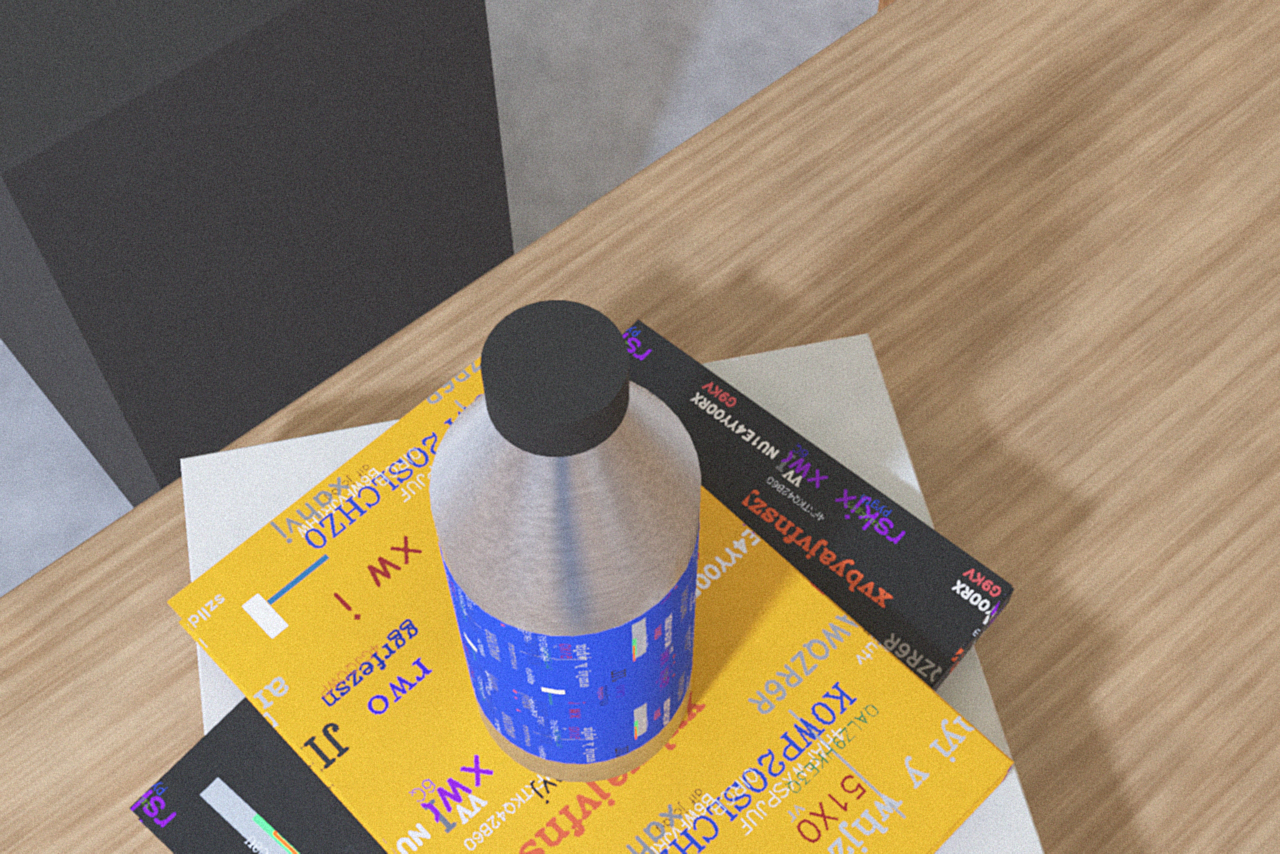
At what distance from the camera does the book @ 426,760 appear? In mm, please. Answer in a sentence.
As far as I can tell, the book @ 426,760 is 475 millimeters from the camera.
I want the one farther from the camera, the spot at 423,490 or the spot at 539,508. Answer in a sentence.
Ranking the spot at 423,490 and the spot at 539,508 by depth, the farther comes out as the spot at 423,490.
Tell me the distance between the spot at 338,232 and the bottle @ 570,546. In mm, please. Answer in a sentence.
A straight line from the spot at 338,232 to the bottle @ 570,546 would be 856 millimeters long.
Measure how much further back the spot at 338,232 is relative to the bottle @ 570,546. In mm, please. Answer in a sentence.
The range offset of the spot at 338,232 beyond the bottle @ 570,546 is 818 millimeters.
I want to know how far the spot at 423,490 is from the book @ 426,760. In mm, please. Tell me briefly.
Straight-line distance, the spot at 423,490 to the book @ 426,760: 86 millimeters.
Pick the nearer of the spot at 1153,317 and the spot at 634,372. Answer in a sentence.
Of the two, the spot at 1153,317 and the spot at 634,372, the one nearest the camera is the spot at 634,372.
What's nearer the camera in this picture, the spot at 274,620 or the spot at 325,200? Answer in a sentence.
Of the spot at 274,620 and the spot at 325,200, the lower depth value goes to the spot at 274,620.
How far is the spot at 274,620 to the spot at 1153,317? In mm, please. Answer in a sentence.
The spot at 274,620 and the spot at 1153,317 are 346 millimeters apart.
